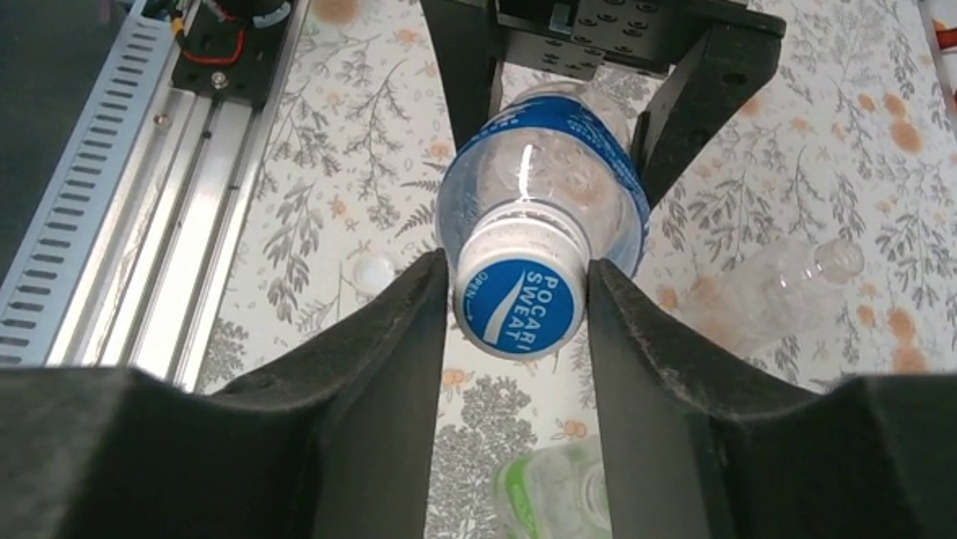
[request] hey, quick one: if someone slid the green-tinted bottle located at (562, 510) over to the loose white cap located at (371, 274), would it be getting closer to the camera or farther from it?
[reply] farther
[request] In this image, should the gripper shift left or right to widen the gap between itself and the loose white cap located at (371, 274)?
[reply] right
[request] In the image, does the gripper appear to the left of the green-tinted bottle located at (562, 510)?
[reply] Yes
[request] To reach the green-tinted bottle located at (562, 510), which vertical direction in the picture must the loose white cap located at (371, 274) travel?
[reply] down
